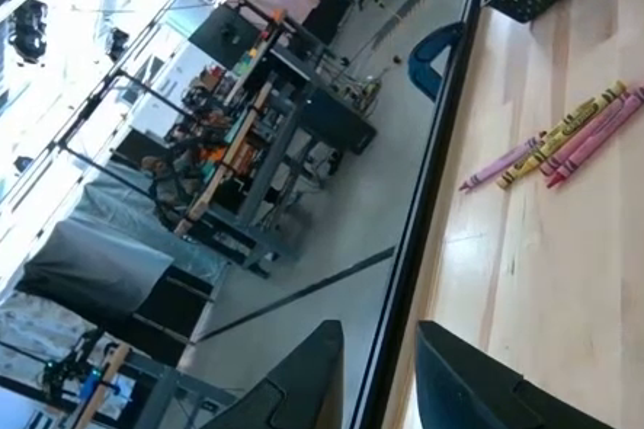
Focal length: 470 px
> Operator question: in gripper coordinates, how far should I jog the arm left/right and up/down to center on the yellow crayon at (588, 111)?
Right by 17.2 cm, then up by 4.3 cm
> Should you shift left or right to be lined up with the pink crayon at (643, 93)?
Right
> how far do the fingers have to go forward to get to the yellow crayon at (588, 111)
26.7 cm
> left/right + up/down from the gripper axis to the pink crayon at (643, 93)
Right by 19.0 cm, then up by 5.5 cm
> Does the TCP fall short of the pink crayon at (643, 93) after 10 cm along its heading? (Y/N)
Y
